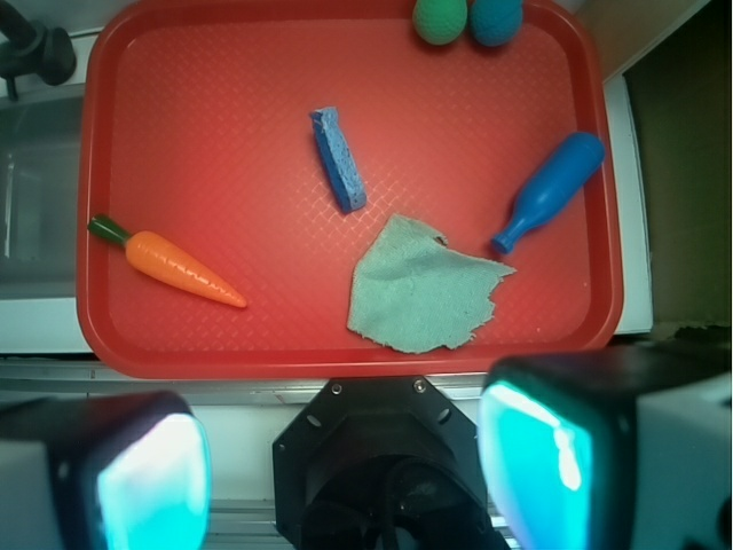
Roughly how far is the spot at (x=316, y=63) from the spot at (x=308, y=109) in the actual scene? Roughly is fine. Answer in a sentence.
From the spot at (x=316, y=63) to the spot at (x=308, y=109) it is 41 mm.
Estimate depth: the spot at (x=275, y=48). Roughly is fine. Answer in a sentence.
From where the picture was taken, the spot at (x=275, y=48) is about 306 mm away.
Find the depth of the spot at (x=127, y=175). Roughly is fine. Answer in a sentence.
The spot at (x=127, y=175) has a depth from the camera of 298 mm.
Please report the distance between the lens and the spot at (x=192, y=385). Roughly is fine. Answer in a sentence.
The z-distance from the camera to the spot at (x=192, y=385) is 290 mm.
